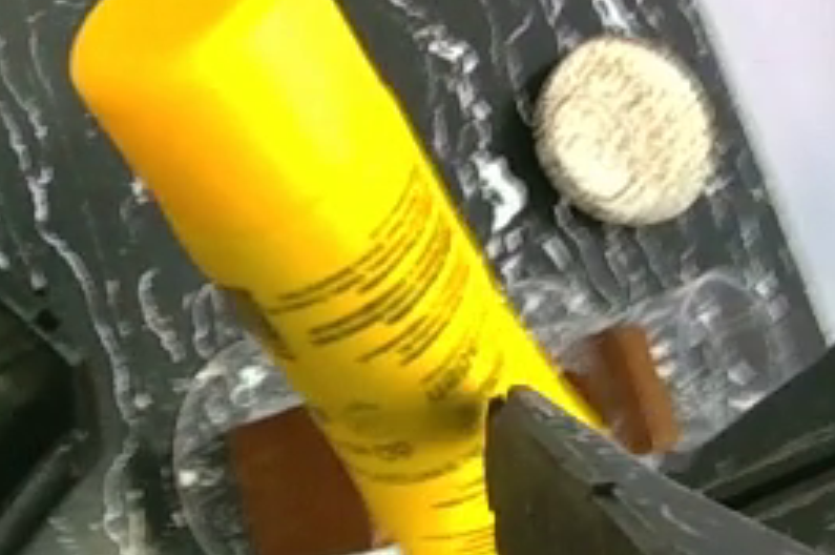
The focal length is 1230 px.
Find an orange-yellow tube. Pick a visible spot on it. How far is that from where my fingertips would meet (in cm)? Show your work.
Where the fingertips would meet: at (225, 411), depth ≈ 14.9 cm
Orange-yellow tube: at (218, 64), depth ≈ 12.1 cm
Ahead = object depth − fingertip depth = 12.1 − 14.9 = -2.8 cm
Right of the fingertips ≈ 0.0 cm
Down from the fingertips ≈ -3.8 cm
Total distance = √(ahead² + right² + down²) = √((-2.8)² + 0.0² + (-3.8)²) = 4.7 cm
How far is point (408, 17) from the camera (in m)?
0.668
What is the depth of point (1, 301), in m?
0.398
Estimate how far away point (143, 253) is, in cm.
52.8
